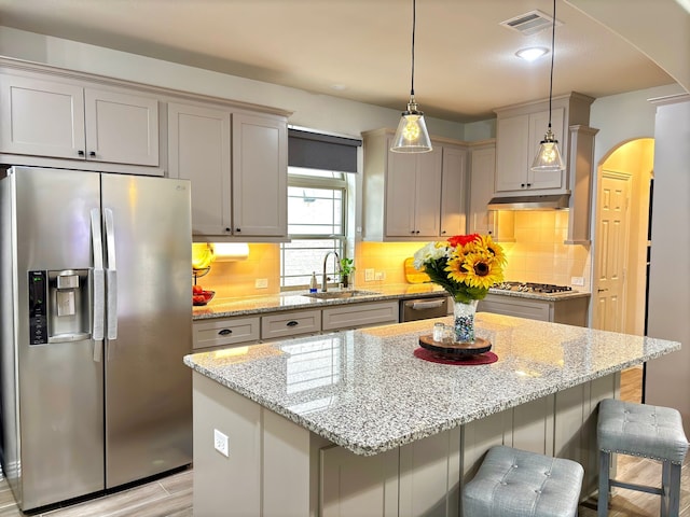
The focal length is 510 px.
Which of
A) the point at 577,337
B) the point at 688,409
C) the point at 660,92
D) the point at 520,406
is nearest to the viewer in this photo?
the point at 520,406

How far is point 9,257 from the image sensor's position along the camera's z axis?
2695 mm

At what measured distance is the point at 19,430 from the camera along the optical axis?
8.63 ft

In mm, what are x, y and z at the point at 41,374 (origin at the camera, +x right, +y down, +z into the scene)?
(-1574, 601, 2654)

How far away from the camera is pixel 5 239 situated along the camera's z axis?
2.75 metres

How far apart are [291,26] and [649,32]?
188cm

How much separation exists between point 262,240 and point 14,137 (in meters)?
1.72

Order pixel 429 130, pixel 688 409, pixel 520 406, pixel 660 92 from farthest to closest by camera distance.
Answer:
pixel 429 130 > pixel 660 92 > pixel 688 409 > pixel 520 406

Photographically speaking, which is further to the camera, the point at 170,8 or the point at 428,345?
the point at 170,8

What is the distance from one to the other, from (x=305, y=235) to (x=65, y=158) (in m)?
2.19

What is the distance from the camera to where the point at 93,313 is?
2744mm

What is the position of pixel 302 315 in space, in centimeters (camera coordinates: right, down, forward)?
(-32, 43, 386)

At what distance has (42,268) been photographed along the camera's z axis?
8.58 feet

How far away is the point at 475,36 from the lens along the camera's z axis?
125 inches

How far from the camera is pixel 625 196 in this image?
5273mm

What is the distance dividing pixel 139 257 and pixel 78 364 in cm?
65

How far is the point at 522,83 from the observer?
165 inches

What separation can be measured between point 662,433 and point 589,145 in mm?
3135

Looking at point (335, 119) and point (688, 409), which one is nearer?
point (688, 409)

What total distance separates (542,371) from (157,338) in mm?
2121

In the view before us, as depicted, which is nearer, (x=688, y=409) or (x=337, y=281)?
(x=688, y=409)

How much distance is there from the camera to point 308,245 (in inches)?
189

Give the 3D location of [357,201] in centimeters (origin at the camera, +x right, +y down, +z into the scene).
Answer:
(12, -54, 492)
